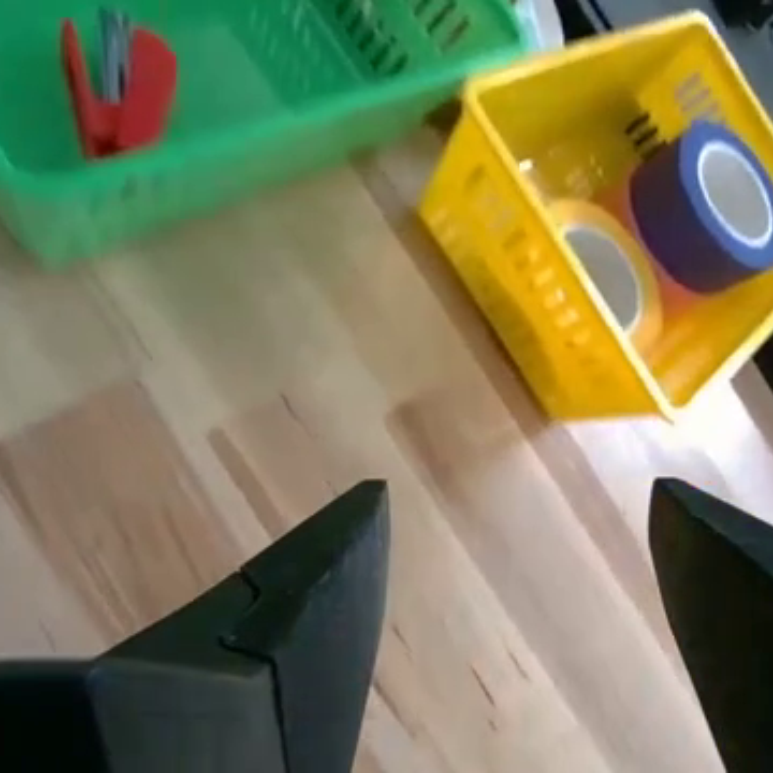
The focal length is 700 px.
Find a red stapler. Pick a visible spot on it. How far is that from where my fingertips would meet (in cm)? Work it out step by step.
Where the fingertips would meet: pixel (534, 507), depth ~ 10.9 cm
Red stapler: pixel (119, 114), depth ~ 17.1 cm
Ahead = object depth - fingertip depth = 17.1 - 10.9 = 6.2 cm
Right of the fingertips ~ -9.6 cm
Down from the fingertips ~ -8.6 cm
Distance = sqrt(ahead**2 + right**2 + down**2) = sqrt(6.2**2 + (-9.6)**2 + (-8.6)**2) = 14.3 cm
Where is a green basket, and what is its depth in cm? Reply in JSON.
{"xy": [314, 76], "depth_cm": 22.7}
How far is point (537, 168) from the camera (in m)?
0.274
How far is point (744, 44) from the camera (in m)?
2.484
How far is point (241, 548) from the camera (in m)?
0.175
